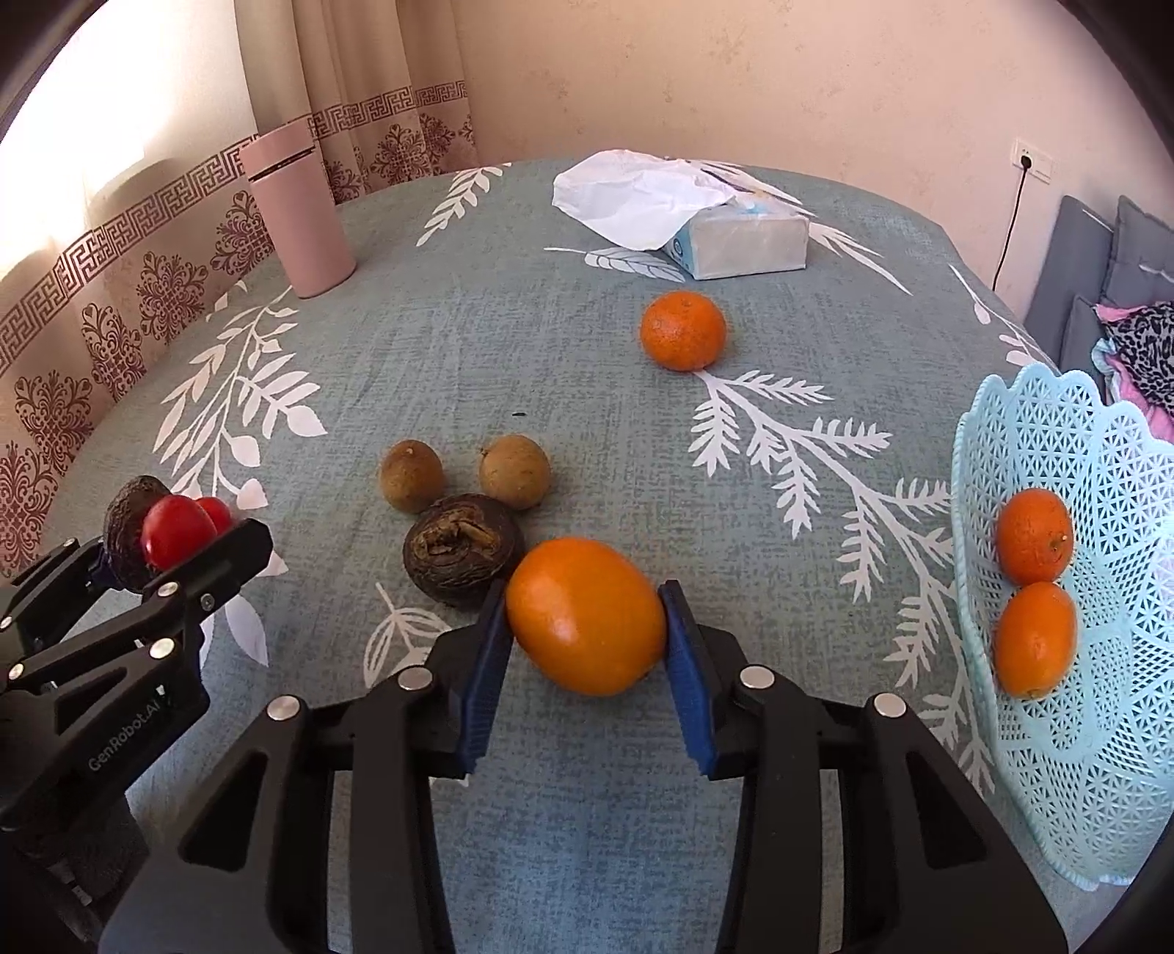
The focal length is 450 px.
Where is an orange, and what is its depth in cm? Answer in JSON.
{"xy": [585, 614], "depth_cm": 10.1}
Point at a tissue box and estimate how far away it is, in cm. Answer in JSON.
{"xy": [756, 233], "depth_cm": 23.7}
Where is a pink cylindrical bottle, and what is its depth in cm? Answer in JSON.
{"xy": [283, 166], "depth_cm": 23.1}
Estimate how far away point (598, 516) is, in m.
0.163
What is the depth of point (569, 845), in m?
0.095
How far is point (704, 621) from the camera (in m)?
0.135
